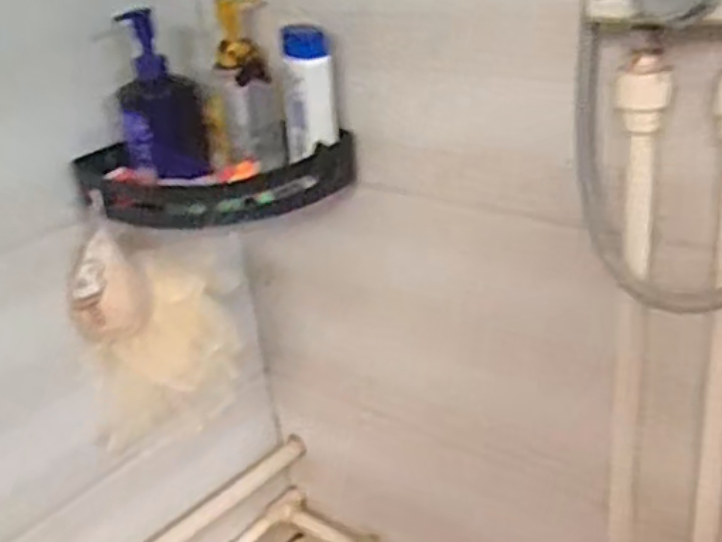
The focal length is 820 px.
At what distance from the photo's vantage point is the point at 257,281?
3.402 feet

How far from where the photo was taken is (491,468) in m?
0.953

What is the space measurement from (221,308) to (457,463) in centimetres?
34.9

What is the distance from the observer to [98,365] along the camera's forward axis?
2.937 ft

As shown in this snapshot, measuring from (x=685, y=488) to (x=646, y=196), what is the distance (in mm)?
286

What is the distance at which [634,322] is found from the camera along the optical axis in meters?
0.691

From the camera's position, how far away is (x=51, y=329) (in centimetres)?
85.7

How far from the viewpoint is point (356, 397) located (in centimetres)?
105.7

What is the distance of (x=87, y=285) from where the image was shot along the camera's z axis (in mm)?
815

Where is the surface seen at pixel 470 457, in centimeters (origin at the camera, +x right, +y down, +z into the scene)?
(13.0, 22.2, 97.5)

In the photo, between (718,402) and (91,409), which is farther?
(91,409)

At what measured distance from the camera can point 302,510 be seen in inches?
46.59

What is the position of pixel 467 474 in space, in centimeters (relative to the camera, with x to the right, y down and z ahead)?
(13.0, 24.8, 99.6)

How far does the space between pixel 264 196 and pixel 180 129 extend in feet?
0.411

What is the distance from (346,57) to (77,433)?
1.630 ft

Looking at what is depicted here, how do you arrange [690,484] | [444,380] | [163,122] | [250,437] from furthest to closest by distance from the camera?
[250,437], [444,380], [163,122], [690,484]

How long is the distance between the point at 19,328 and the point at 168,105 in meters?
0.275

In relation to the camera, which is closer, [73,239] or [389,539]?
[73,239]

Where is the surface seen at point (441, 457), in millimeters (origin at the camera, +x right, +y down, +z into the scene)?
(100, 231, 1012)

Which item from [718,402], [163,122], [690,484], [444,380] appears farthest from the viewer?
[444,380]

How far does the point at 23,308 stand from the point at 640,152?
60.9 cm

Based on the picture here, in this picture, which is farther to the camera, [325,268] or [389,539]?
[389,539]

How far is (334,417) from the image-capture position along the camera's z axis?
1.107 metres
